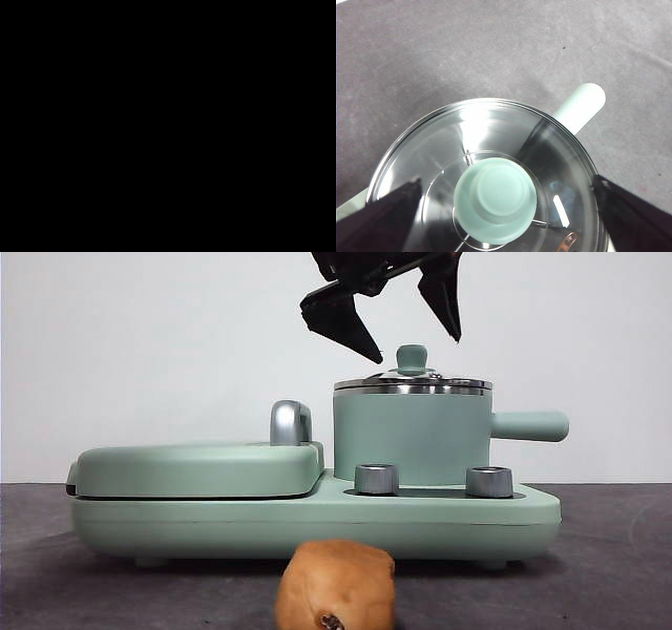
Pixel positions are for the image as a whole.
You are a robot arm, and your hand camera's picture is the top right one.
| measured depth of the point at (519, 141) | 18.7 cm |
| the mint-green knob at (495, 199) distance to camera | 11.9 cm |
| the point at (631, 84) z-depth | 40.7 cm |
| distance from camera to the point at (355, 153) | 29.6 cm |
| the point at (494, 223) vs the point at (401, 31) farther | The point at (401, 31) |
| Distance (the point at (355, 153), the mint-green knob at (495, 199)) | 25.4 cm |
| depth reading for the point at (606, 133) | 36.1 cm |
